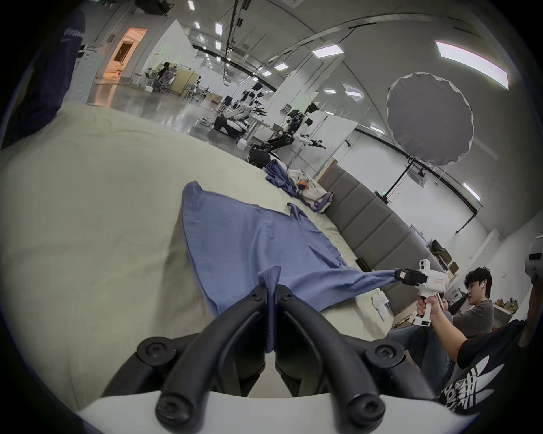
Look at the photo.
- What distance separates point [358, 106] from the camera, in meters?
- 6.22 metres.
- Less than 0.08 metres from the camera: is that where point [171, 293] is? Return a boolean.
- False
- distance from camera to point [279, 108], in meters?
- 4.93 metres.
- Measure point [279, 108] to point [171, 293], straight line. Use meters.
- 6.26 metres.
